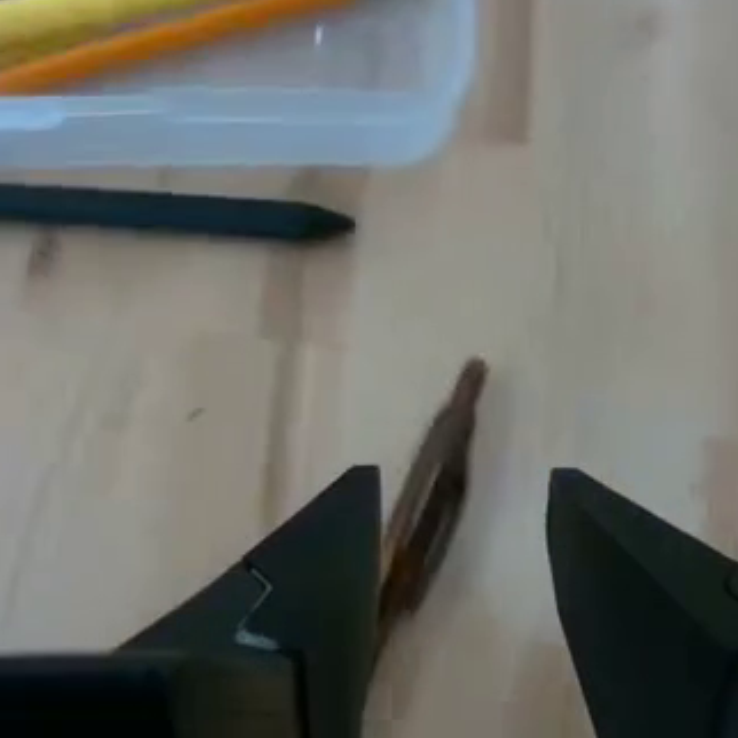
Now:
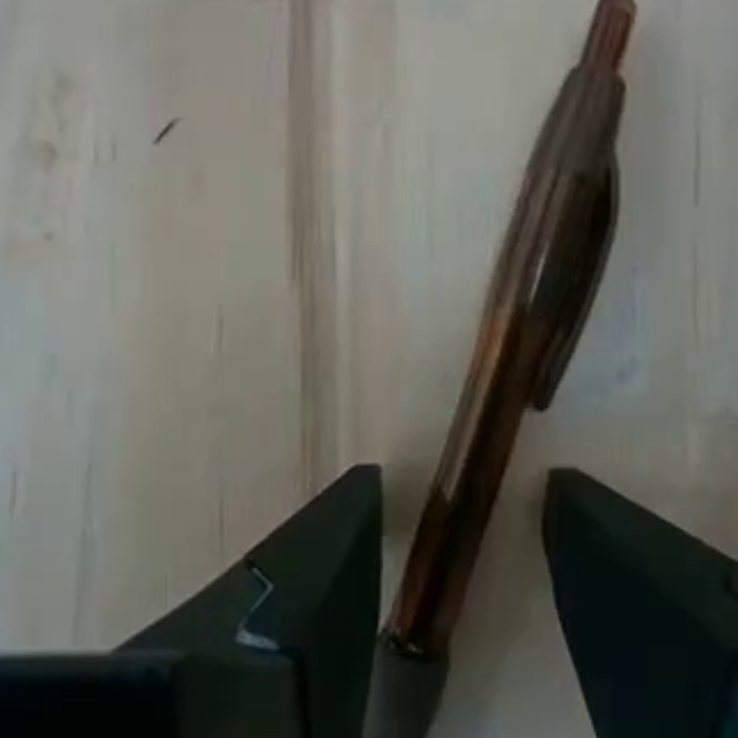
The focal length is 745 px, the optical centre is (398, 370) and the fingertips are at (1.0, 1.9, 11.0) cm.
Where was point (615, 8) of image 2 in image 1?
[475, 369]
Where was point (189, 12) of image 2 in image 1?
[219, 344]
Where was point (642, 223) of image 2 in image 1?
[488, 500]
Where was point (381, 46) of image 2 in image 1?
[330, 375]
